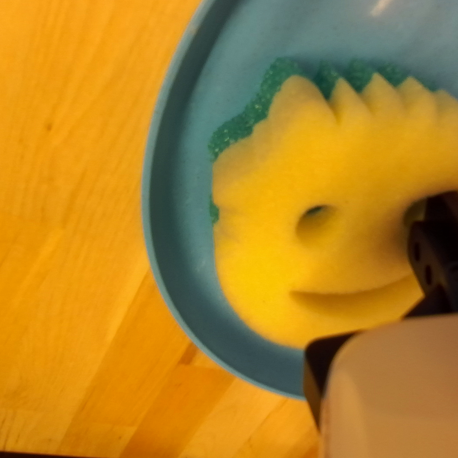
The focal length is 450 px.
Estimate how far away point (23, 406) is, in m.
0.224
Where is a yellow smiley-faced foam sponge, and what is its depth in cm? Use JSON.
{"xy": [353, 143], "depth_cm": 12.9}
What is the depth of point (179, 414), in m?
0.254
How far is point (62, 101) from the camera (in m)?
0.143
